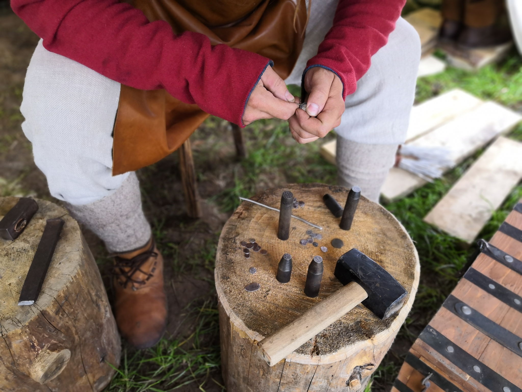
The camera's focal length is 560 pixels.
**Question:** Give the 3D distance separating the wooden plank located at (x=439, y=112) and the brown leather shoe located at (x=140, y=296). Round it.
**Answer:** 118 cm

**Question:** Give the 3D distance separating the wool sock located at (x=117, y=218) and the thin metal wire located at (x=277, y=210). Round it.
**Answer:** 31 cm

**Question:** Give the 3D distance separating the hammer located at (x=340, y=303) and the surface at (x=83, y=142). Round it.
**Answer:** 50 cm

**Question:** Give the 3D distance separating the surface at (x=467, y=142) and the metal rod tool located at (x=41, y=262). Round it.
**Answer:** 129 cm

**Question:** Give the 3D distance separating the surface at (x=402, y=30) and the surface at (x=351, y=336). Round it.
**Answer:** 61 cm

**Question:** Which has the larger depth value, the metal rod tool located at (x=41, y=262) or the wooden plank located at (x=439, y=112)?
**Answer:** the wooden plank

